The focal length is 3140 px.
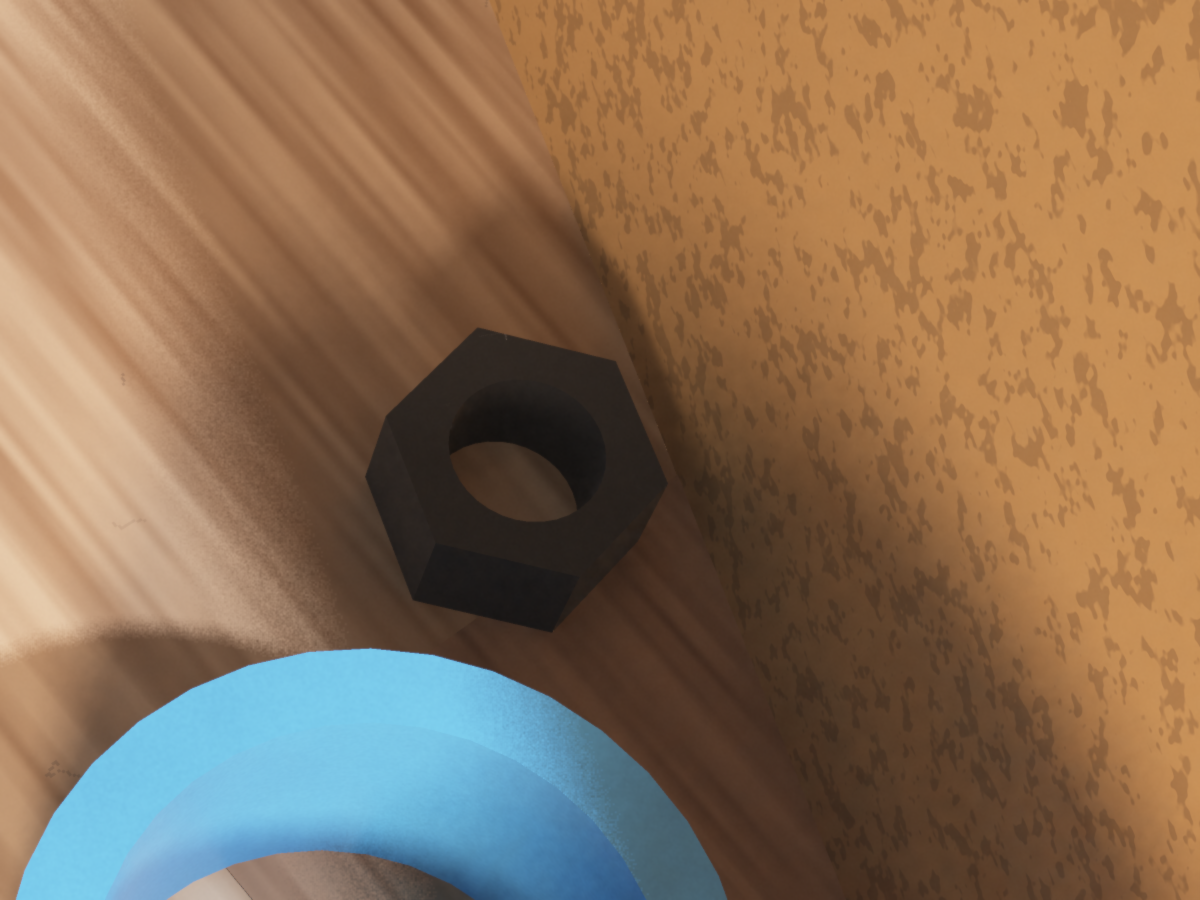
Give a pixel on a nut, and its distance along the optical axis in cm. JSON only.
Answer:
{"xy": [537, 417], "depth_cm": 49.3}

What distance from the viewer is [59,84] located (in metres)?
0.515

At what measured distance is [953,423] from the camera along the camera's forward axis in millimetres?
412

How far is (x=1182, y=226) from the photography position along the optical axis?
0.350 metres

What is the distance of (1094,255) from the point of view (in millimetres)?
369

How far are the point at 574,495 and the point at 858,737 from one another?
0.219 feet

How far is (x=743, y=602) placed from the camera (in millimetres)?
491

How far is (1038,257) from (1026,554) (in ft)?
0.135

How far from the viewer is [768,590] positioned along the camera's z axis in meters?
0.481

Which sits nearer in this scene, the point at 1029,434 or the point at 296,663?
the point at 1029,434

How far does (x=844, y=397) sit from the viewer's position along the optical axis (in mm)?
441

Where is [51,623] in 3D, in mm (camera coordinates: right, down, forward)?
(-82, 26, 470)

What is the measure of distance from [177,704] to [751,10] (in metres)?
0.126

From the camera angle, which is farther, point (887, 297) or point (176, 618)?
point (176, 618)

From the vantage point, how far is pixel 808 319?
447mm

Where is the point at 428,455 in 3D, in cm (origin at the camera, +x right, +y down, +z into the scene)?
(-2.6, 0.1, 47.4)

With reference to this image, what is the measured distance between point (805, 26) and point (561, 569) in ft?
0.303

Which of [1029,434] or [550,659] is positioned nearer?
[1029,434]
